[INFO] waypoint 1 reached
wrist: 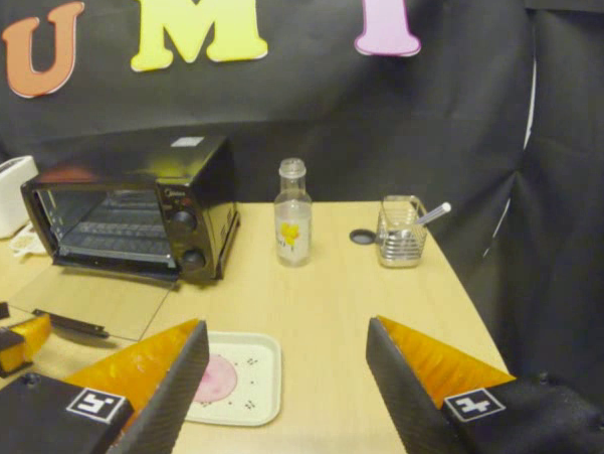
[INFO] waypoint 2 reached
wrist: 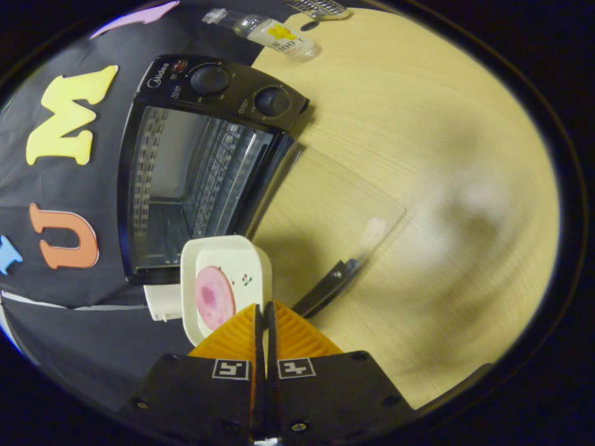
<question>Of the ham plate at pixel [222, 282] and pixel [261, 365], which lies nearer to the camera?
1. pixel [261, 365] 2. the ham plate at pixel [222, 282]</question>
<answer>1</answer>
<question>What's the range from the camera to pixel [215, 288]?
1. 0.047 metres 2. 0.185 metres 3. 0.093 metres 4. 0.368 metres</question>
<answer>2</answer>
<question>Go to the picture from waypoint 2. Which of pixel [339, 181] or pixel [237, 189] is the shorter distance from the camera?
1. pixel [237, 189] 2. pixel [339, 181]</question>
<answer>2</answer>
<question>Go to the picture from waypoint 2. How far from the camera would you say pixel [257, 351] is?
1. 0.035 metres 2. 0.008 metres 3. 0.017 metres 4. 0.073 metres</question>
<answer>4</answer>
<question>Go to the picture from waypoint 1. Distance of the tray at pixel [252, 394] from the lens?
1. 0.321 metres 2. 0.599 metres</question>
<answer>1</answer>
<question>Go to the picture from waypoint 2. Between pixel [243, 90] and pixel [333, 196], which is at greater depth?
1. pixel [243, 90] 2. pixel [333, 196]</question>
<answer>2</answer>
